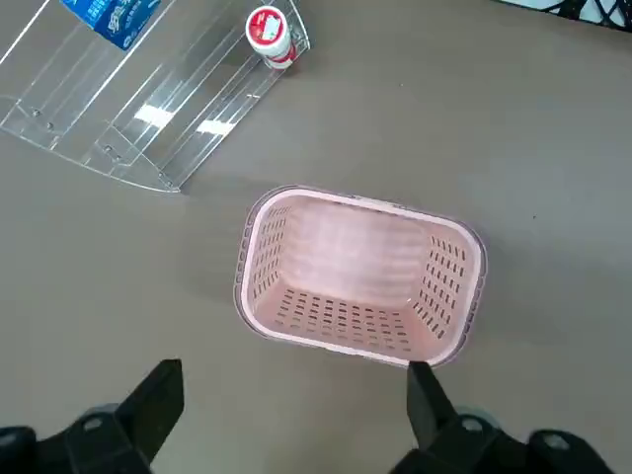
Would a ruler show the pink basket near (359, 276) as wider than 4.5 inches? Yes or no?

yes

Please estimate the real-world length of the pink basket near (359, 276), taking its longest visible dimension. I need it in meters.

0.297

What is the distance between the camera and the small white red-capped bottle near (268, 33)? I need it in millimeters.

484

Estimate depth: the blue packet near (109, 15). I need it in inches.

14.5

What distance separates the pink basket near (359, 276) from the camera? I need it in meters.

0.647

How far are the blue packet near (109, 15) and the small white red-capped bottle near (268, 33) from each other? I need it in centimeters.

18.7

